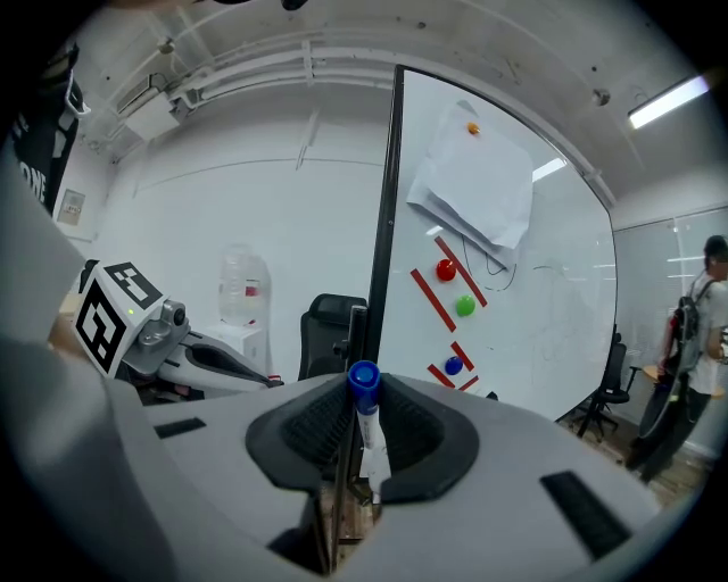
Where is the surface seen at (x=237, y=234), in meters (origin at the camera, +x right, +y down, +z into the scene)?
(-1.006, -0.424, 1.112)

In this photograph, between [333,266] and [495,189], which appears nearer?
[495,189]

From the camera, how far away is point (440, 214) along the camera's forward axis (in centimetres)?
21.5

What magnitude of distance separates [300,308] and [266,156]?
1.357 m

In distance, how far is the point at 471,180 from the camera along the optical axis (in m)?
0.221

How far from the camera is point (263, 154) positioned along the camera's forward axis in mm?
1142

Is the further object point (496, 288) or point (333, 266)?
point (333, 266)

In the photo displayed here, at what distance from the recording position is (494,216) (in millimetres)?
221

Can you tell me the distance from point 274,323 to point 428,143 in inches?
49.40

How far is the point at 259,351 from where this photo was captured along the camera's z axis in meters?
1.007

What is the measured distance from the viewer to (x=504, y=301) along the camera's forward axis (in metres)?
0.240

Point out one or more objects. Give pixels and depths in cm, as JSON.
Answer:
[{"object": "marker", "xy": [364, 393], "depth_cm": 9.5}]

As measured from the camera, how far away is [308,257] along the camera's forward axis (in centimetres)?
114.1

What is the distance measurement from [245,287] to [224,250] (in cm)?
26.7

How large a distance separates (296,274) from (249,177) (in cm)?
98.0

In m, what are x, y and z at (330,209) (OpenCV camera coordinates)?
(-0.265, -0.576, 1.160)

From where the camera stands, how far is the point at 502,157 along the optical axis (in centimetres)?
23.4

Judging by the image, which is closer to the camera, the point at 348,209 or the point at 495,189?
the point at 495,189
